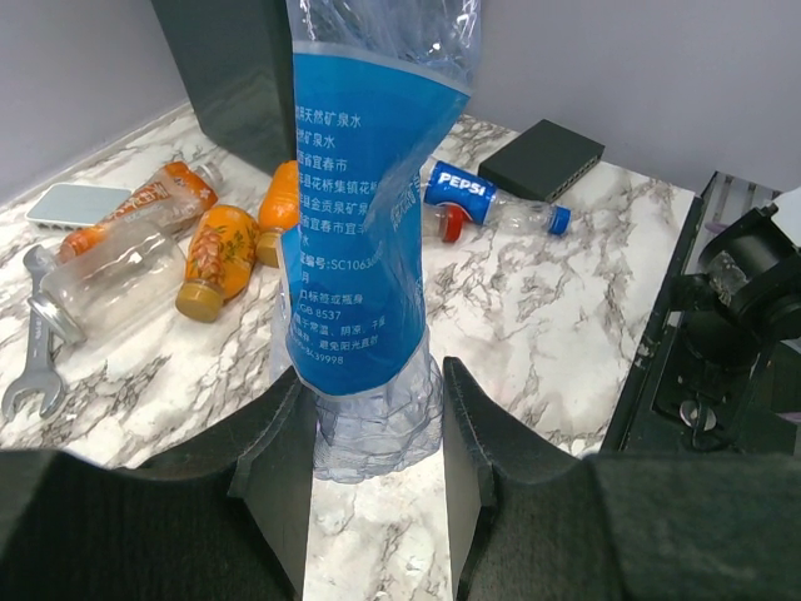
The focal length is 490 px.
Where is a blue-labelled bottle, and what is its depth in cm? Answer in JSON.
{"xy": [491, 207], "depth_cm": 57.8}
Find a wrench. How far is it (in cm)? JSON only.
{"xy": [40, 378], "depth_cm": 43.4}
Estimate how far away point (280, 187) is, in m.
0.531
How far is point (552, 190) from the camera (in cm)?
60.3
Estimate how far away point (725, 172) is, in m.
0.659
